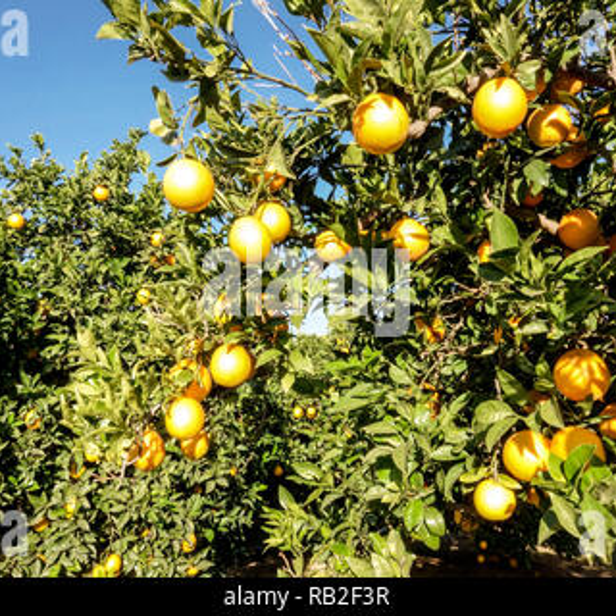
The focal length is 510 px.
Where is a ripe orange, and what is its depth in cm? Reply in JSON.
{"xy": [380, 124], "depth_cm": 62.4}
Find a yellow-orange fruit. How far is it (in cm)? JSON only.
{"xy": [499, 106], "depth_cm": 66.6}
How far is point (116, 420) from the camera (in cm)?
73.5
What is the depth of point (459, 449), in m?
0.761
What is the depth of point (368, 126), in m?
0.626
